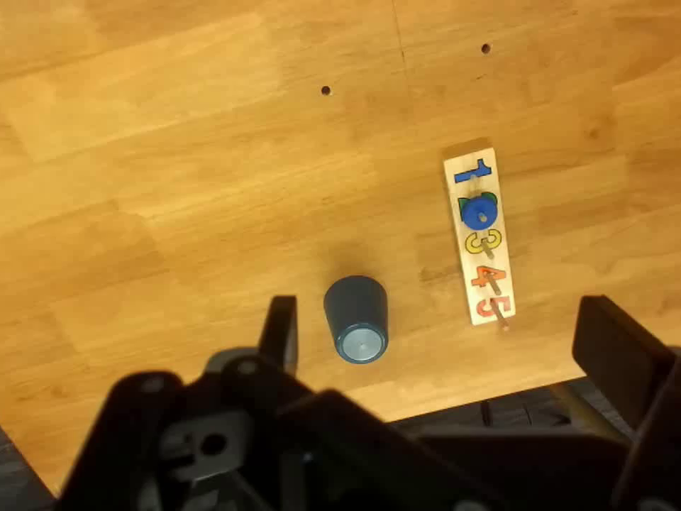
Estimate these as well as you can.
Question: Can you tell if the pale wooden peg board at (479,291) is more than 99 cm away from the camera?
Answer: Nope

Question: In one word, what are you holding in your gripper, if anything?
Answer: Nothing

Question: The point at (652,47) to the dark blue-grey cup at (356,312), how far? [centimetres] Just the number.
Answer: 40.2

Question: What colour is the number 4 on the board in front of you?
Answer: The number 4 is orange-red.

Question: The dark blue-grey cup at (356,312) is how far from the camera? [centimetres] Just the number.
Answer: 56.8

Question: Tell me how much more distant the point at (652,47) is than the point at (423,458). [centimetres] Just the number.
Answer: 43.9

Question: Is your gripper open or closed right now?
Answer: It is open.

